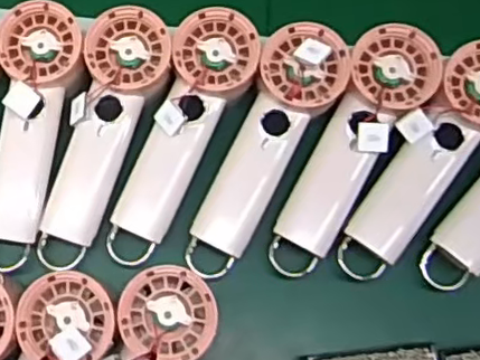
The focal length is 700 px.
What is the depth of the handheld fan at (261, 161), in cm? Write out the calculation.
Opposite edges: (331, 28), (186, 265)
True size: about 20.1 cm
Apparent size = sqrt((331 - 186)^2 + (265 - 28)^2) = 278 px
Distance = focal length * true size / apparent size = 700 * 20.1 / 278 = 50.6 cm
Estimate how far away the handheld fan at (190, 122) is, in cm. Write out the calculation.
Opposite edges: (228, 7), (135, 268)
True size: about 20.0 cm
Apparent size = sqrt((228 - 135)^2 + (268 - 7)^2) = 277 px
Distance = focal length * true size / apparent size = 700 * 20.0 / 277 = 50.5 cm
